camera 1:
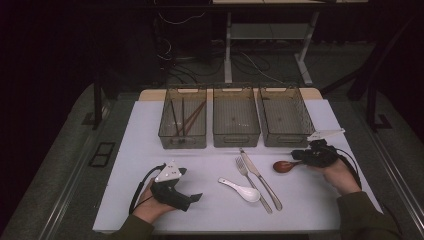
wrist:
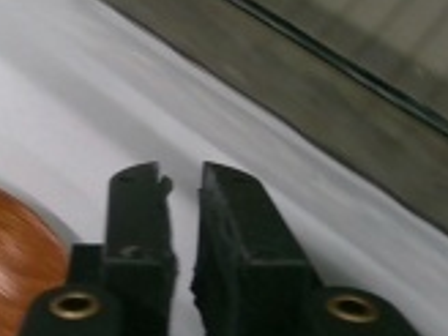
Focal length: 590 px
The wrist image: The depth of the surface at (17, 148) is 14.0 cm.
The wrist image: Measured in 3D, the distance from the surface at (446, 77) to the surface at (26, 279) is 11.2 cm.
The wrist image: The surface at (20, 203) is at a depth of 12.3 cm.
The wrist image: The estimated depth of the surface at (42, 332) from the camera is 6.3 cm.
